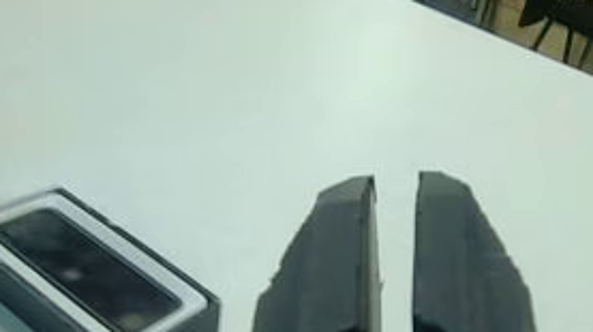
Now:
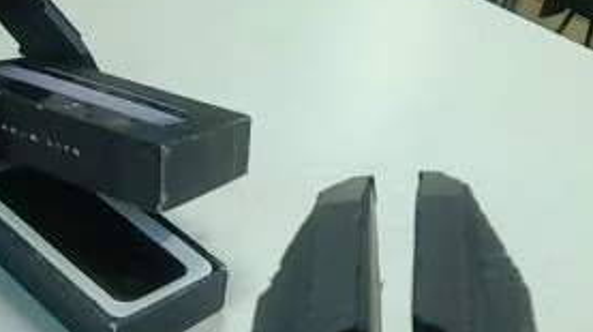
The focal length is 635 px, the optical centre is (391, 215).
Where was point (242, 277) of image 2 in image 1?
[236, 308]
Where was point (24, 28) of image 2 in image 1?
moved
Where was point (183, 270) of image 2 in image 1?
[180, 305]
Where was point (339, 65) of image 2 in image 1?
[321, 94]
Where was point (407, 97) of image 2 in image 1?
[388, 122]
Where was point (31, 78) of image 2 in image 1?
moved
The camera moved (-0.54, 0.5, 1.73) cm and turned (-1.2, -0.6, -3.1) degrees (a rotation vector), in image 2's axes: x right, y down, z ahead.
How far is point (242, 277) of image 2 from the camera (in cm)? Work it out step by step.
Match in image 1: (236, 308)
Lens distortion: small
With the camera's turn undone = (236, 308) rotated by (1.2, 0.6, 3.1) degrees = (239, 286)
Parallax in y = 286 − 277 = 9 px, too small to triangulate
Depth ≈ 26.4 cm
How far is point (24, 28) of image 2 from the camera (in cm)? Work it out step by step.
Match in image 1: it moved, so can't triangulate
Depth ≈ 27.6 cm
